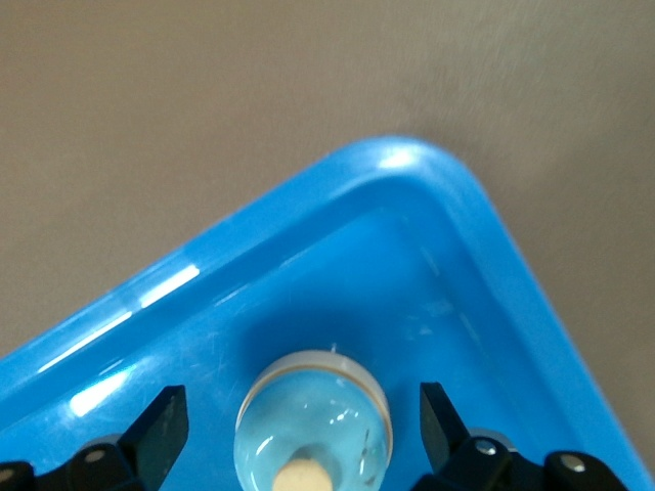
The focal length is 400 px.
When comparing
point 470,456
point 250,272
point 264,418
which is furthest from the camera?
point 250,272

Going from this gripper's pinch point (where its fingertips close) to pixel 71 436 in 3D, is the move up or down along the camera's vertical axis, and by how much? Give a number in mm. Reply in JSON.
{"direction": "down", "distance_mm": 27}

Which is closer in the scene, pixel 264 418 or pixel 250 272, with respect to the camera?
pixel 264 418

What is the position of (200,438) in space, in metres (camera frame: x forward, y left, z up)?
(0.177, 0.058, -0.086)

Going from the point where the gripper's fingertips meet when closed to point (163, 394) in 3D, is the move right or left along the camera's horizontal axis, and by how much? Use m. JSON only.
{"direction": "left", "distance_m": 0.047}

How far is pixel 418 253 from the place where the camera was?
16.4cm

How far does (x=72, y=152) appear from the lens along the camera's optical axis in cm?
17.4

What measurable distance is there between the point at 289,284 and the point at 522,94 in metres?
0.125

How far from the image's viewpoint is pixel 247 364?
0.173 m

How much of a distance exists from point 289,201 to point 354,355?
0.075 m

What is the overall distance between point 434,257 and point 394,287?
2.1 centimetres

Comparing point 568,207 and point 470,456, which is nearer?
point 470,456

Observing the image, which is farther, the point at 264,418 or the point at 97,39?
the point at 97,39

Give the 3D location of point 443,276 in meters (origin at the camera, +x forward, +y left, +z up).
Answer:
(0.163, -0.047, -0.012)

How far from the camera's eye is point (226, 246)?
0.139 meters

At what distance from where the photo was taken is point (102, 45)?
0.170 metres

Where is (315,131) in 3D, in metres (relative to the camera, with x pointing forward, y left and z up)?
(0.168, 0.006, 0.049)

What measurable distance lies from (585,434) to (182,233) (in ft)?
0.573

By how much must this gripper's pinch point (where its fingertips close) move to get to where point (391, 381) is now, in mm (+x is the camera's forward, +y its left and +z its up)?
(6, -37, 2)

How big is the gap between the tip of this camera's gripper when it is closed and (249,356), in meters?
0.029

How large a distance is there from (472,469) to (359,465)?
0.053m

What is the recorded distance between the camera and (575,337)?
16.7cm

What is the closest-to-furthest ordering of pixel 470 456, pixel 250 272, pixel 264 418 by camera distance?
pixel 470 456 < pixel 264 418 < pixel 250 272

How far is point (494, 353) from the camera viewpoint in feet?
0.528

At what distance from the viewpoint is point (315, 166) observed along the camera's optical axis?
135 mm

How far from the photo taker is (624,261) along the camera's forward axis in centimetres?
16.4

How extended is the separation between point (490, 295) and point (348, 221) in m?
0.061
